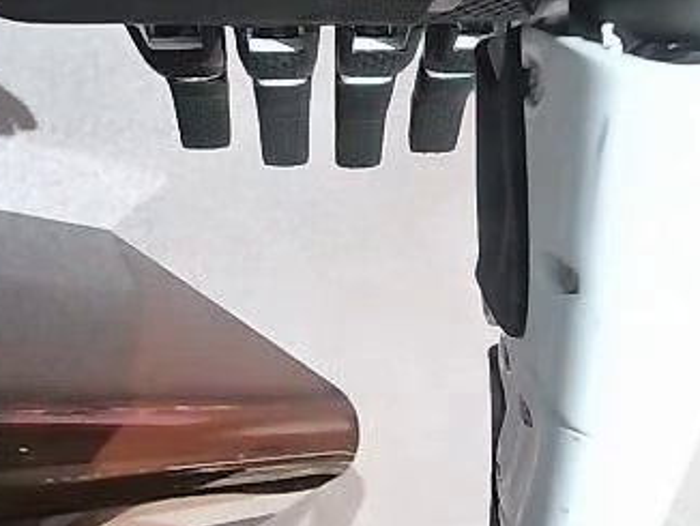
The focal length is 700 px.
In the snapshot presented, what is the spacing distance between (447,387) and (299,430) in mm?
734

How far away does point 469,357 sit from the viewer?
112.4 centimetres

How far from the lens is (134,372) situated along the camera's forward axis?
34.9 cm

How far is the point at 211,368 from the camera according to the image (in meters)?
0.393

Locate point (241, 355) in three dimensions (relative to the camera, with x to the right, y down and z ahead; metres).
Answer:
(-0.068, 0.057, 0.433)

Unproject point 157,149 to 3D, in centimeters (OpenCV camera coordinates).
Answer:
(-19.1, -11.2, 67.4)

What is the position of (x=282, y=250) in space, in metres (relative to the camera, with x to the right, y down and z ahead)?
(-0.080, -0.014, 0.813)

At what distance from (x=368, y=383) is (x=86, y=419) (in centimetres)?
68.4

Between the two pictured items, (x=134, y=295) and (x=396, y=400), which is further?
(x=396, y=400)

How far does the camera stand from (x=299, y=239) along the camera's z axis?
0.831 m

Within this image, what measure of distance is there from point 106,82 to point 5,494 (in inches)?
17.83

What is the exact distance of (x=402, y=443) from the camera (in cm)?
102.8

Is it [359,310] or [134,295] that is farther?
[359,310]

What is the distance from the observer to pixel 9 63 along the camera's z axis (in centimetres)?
56.3

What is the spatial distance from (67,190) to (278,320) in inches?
11.79

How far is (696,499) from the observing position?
1.583 meters

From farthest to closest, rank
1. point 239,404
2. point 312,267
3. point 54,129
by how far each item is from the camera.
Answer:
point 312,267 → point 54,129 → point 239,404

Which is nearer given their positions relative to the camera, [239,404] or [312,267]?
[239,404]

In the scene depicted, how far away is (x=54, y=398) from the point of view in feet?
0.959

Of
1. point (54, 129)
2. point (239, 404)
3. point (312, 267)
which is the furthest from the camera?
point (312, 267)

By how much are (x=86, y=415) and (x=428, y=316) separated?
77.0 cm

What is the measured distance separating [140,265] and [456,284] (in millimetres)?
605

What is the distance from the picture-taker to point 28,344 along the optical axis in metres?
0.335
